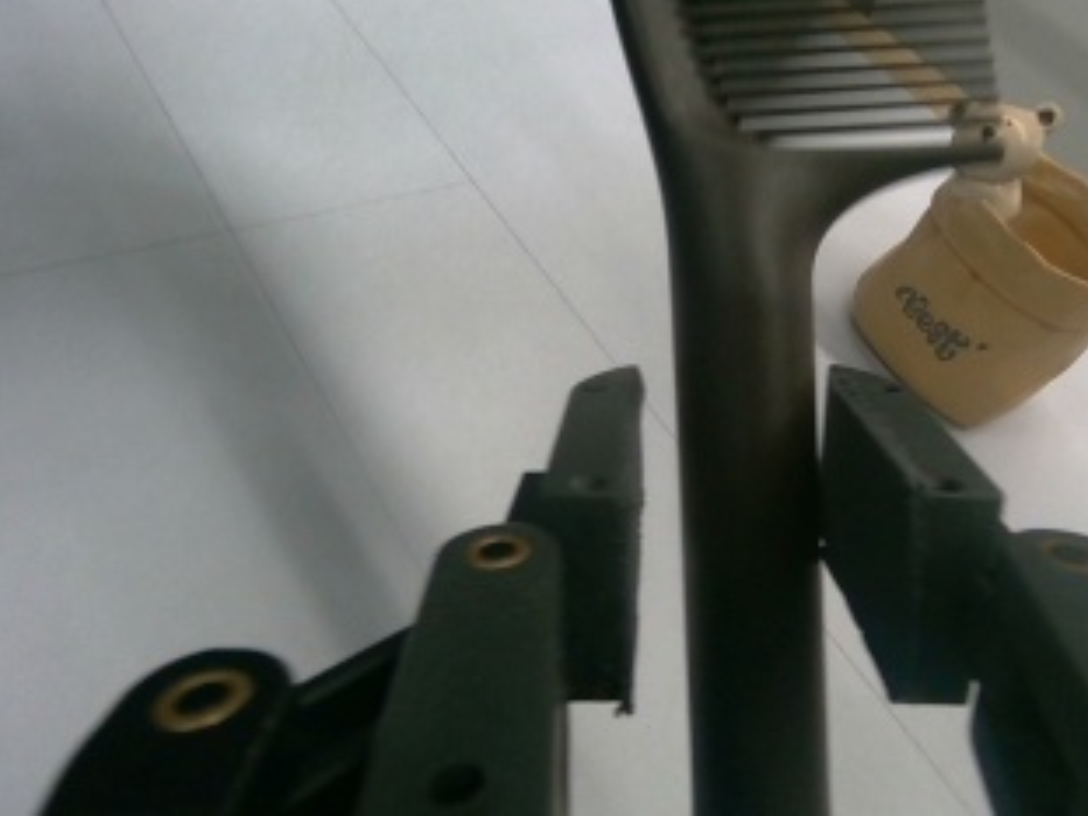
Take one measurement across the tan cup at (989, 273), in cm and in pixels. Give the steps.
Actual span ≈ 7.3 cm
Endpoints: (928, 211), (1076, 360)
Span in pixels = √((1076 - 928)² + (360 - 211)²) = 210 px
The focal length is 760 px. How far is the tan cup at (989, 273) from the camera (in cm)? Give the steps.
Distance = focal length × actual span / span in pixels = 760 × 7.3 / 210 = 26.4 cm
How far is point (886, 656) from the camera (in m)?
0.08
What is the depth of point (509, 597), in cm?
6.6
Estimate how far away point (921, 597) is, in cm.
7.6
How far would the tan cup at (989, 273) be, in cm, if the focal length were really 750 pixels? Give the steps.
Distance = focal length × actual span / span in pixels = 750 × 7.3 / 210 = 26.1 cm
